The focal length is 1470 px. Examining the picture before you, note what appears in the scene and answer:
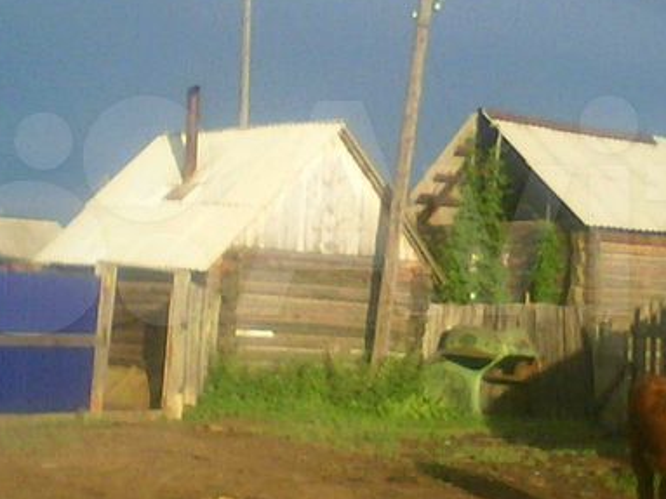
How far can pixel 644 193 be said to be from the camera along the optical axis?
34599mm

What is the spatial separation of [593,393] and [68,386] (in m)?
8.29

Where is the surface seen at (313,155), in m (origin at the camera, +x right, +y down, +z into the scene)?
(-0.33, -1.64, 25.87)

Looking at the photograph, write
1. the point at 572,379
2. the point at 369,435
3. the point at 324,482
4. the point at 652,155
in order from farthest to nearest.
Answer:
the point at 652,155 → the point at 572,379 → the point at 369,435 → the point at 324,482

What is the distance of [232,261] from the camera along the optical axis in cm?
2445

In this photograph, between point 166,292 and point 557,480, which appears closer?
point 557,480

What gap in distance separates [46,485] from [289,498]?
2.30 meters

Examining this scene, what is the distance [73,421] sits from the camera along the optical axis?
19800mm

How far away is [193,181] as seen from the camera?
28.7m

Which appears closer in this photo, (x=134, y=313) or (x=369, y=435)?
(x=369, y=435)

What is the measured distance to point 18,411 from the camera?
766 inches

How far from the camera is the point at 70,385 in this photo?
20.0 metres

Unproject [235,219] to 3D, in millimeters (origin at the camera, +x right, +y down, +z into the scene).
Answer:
(-1632, -498, 24956)

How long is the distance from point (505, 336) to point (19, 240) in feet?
109

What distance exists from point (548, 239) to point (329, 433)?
45.1ft

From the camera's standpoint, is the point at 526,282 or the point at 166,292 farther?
the point at 526,282

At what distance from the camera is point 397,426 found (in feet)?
70.7

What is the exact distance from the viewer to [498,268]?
31.6 metres

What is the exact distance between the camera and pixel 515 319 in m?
25.2

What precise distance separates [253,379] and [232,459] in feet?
22.1

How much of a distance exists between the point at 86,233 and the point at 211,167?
290 centimetres

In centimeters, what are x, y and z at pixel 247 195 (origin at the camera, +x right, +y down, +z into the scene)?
(-147, -94, 2574)

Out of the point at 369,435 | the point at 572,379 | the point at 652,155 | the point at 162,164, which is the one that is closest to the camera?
the point at 369,435
